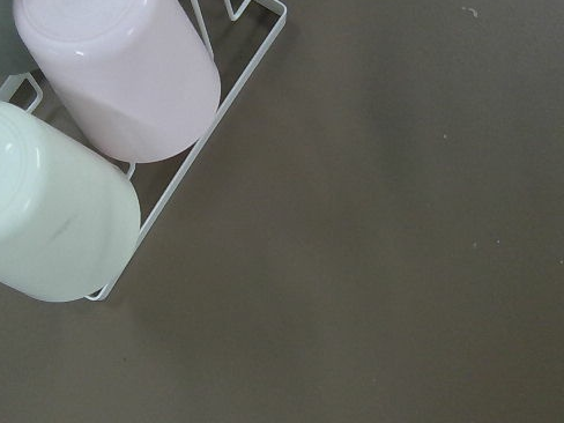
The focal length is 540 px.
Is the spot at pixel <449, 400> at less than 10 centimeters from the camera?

no

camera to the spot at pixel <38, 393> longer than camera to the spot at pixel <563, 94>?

no

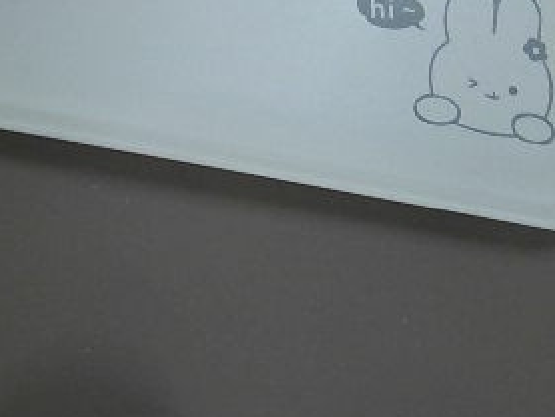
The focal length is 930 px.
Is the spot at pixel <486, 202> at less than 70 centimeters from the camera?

yes

